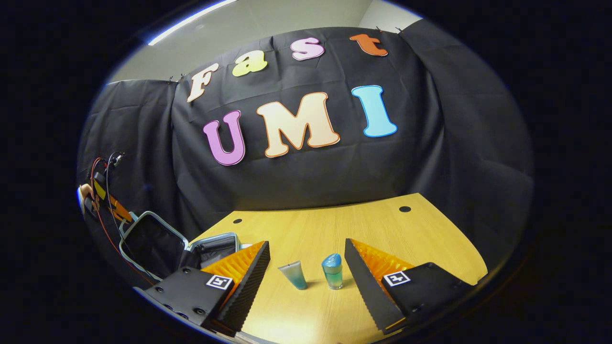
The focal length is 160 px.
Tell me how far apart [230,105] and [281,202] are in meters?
0.684

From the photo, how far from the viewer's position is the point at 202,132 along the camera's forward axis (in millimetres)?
753

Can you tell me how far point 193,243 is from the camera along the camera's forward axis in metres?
0.431

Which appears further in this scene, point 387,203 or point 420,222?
point 387,203

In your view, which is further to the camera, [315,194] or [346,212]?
[315,194]

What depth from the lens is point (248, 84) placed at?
66.1 centimetres

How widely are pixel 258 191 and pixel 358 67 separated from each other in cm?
96.6

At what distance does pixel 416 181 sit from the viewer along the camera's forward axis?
2.162 ft

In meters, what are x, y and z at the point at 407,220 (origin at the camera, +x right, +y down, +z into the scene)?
(0.401, 0.196, 0.480)

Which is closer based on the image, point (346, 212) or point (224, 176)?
point (346, 212)

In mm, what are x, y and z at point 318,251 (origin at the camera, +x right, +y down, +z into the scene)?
(44, 282, 457)

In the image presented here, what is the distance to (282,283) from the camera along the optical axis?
0.331 meters

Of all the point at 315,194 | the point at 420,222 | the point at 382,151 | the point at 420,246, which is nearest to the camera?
the point at 420,246

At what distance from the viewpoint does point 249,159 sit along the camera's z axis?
74.8cm

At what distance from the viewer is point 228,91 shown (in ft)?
2.217

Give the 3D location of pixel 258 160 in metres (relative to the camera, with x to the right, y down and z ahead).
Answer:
(-0.236, -0.096, 0.743)

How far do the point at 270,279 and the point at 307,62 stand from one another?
1.118 meters

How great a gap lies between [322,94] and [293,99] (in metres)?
0.143

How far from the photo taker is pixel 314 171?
71.6 centimetres

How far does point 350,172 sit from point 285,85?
0.612 metres

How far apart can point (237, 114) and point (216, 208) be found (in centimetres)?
70.7

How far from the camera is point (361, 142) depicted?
650mm

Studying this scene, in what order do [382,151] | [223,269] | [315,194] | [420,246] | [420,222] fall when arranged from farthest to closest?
[315,194] > [382,151] > [420,222] > [420,246] > [223,269]
